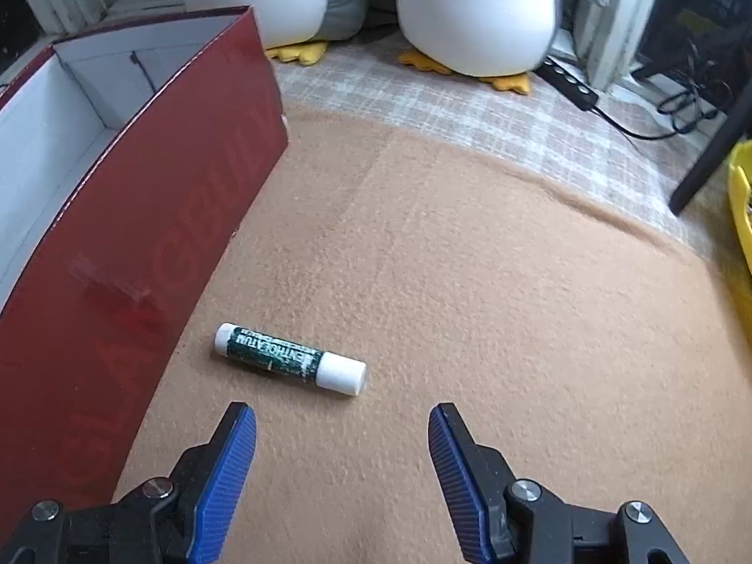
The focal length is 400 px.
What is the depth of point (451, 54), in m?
0.24
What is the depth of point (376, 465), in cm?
16.6
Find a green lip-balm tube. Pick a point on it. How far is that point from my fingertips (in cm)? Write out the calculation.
Where the fingertips would meet: pixel (343, 418), depth ≈ 12.9 cm
Green lip-balm tube: pixel (329, 371), depth ≈ 17.0 cm
Forward = object depth - fingertip depth = 17.0 - 12.9 = 4.1 cm
Right of the fingertips ≈ -0.5 cm
Down from the fingertips ≈ -1.0 cm
Distance = √(forward² + right² + down²) = √(4.1² + (-0.5)² + (-1.0)²) = 4.2 cm
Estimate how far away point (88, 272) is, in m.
0.12
